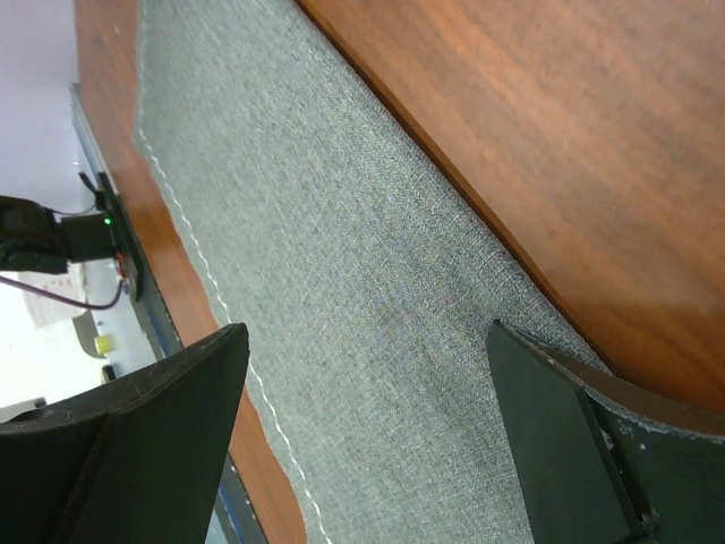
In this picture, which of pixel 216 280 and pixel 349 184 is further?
pixel 216 280

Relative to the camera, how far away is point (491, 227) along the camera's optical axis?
14.8cm

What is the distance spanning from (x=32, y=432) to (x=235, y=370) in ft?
0.247

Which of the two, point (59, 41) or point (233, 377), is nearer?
point (233, 377)

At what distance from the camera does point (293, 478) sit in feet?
1.030

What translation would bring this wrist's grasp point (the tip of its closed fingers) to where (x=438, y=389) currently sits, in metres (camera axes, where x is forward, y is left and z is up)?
(0.030, -0.029, -0.027)

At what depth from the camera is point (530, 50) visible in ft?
0.412

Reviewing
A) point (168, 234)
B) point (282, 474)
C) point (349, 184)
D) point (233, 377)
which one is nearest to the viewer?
point (233, 377)

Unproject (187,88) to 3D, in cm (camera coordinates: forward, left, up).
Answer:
(32.9, 13.7, 14.1)

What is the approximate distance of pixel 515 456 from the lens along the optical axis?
0.125m

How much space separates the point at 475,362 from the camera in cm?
16.2

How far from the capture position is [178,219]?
39.9 centimetres

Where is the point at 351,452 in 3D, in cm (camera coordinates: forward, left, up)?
(24.3, 1.1, -9.5)

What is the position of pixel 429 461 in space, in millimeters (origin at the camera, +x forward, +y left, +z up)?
(193, -25, -80)

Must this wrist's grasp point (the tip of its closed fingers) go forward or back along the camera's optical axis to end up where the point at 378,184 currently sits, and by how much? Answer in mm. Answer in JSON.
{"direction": "forward", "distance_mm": 35}

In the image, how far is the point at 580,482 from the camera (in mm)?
86

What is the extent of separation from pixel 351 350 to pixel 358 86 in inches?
4.81

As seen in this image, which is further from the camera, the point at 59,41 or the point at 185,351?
the point at 59,41

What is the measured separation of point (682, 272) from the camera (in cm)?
10.7

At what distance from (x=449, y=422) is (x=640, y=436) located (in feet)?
0.385

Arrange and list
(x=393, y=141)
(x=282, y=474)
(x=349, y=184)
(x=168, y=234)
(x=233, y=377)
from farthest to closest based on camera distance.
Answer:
(x=168, y=234), (x=282, y=474), (x=349, y=184), (x=393, y=141), (x=233, y=377)

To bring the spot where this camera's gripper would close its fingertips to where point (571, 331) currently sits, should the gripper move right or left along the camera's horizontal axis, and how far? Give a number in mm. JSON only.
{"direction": "right", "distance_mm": 60}

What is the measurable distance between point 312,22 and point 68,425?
0.639ft

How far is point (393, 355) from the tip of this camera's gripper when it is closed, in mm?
53

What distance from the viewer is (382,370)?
208mm

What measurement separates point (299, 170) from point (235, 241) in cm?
10.5

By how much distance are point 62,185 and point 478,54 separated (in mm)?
935
